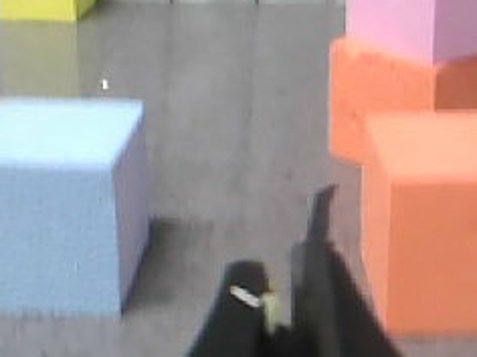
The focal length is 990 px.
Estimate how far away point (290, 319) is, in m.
0.103
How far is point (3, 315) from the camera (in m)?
0.365
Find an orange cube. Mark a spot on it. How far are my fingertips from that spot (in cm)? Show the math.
Where the fingertips would meet: at (294, 333), depth ~ 11.7 cm
Orange cube: at (465, 194), depth ~ 33.7 cm
Forward = object depth - fingertip depth = 33.7 - 11.7 = 22.0 cm
Right of the fingertips ~ 6.4 cm
Down from the fingertips ~ 1.3 cm
Total distance = sqrt(forward**2 + right**2 + down**2) = sqrt(22.0**2 + 6.4**2 + 1.3**2) = 22.9 cm
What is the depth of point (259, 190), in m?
0.465
